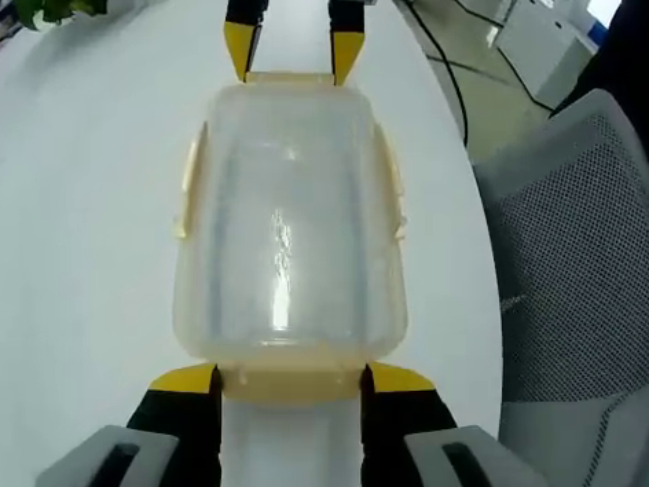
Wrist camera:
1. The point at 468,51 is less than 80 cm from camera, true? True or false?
False
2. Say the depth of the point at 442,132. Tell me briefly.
About 27.6 cm from the camera.
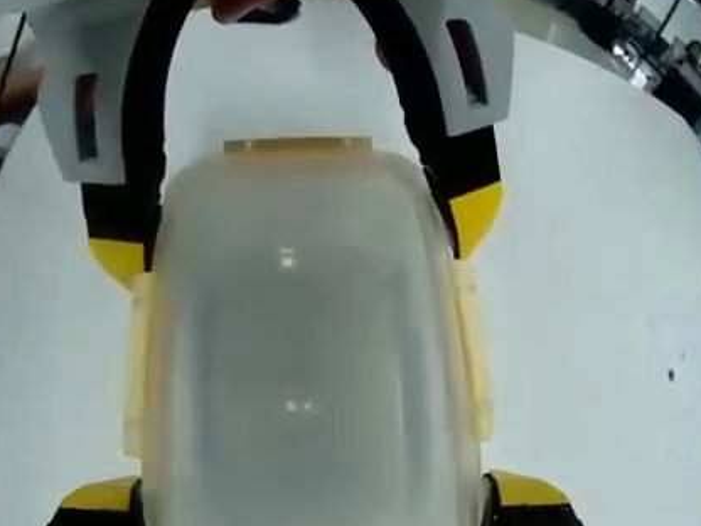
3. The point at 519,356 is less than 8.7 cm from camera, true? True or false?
False
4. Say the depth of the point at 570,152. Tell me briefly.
About 29.3 cm from the camera.
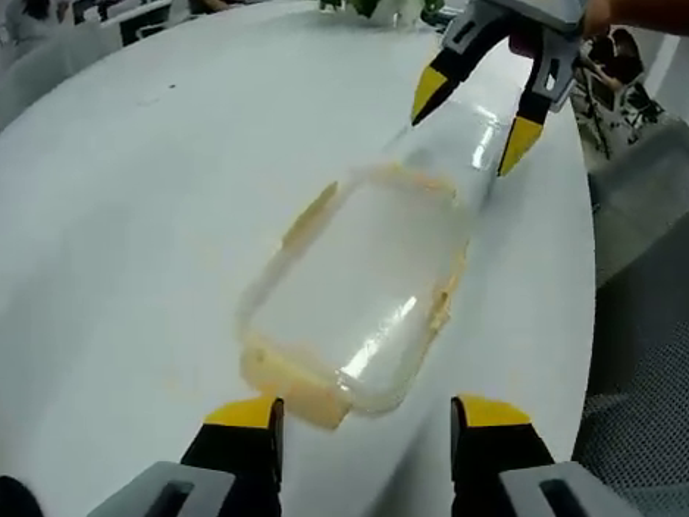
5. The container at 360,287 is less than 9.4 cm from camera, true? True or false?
False
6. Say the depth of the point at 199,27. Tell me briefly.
About 66.5 cm from the camera.
